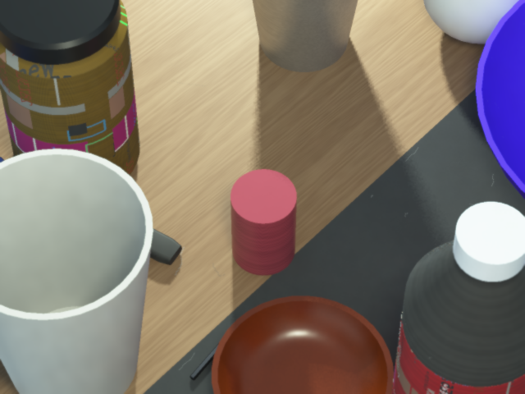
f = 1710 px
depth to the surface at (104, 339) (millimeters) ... 766
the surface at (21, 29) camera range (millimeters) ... 806
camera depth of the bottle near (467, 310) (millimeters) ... 700
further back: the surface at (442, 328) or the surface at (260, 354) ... surface at (260, 354)
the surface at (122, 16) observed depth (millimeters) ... 834
